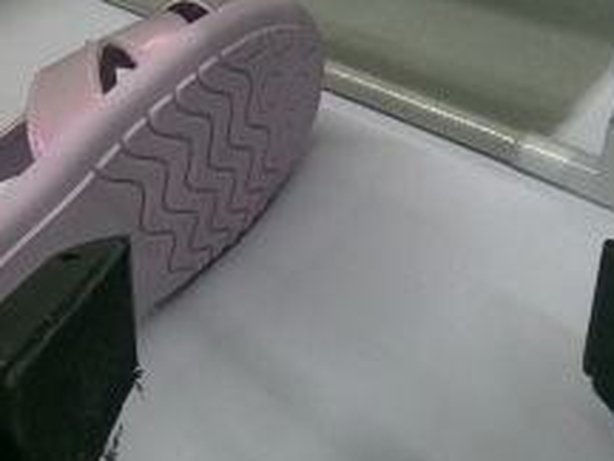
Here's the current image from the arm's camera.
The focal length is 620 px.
The depth at the point at (279, 203) is 19.5 cm.
Between the point at (274, 377) and the point at (507, 177), the more distant from the lens is the point at (507, 177).
The point at (86, 334) is at a depth of 7.9 cm.
The 3D distance between the point at (86, 334) and the point at (61, 175) comes to 5.4 cm.
